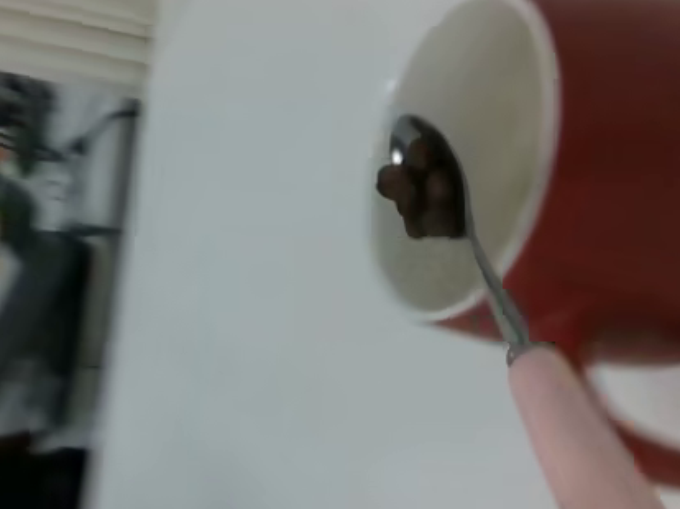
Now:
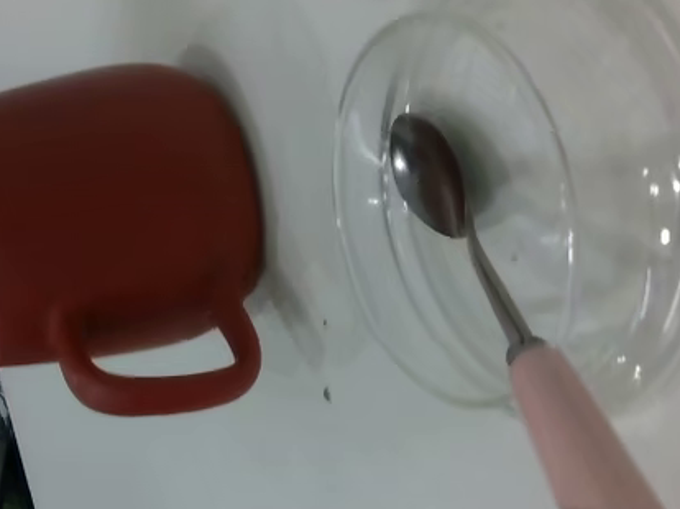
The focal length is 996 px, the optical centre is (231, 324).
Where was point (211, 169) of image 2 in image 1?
out of view
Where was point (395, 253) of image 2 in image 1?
out of view
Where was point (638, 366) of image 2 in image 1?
out of view
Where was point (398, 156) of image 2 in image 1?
out of view
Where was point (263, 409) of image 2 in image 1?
hidden
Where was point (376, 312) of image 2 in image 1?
out of view
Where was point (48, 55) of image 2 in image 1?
out of view
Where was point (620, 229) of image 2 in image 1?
out of view
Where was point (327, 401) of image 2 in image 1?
out of view
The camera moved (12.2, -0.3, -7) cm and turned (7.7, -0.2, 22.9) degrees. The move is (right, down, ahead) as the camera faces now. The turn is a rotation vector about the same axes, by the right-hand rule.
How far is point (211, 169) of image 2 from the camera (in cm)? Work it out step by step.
In image 1: out of view, so can't triangulate
Depth by eye ≈ 30.2 cm
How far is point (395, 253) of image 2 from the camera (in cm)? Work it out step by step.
In image 1: out of view, so can't triangulate
Depth by eye ≈ 25.0 cm
